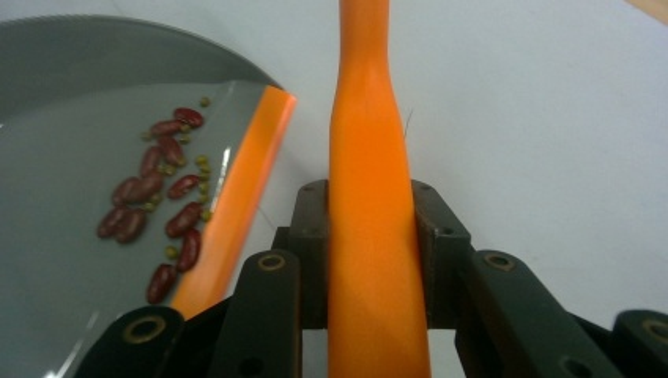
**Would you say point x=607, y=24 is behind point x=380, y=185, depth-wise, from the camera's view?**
yes

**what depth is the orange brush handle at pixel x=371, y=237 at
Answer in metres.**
approximately 0.083 m

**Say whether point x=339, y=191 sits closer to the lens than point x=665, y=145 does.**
yes

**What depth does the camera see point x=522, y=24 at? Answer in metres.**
approximately 0.230 m

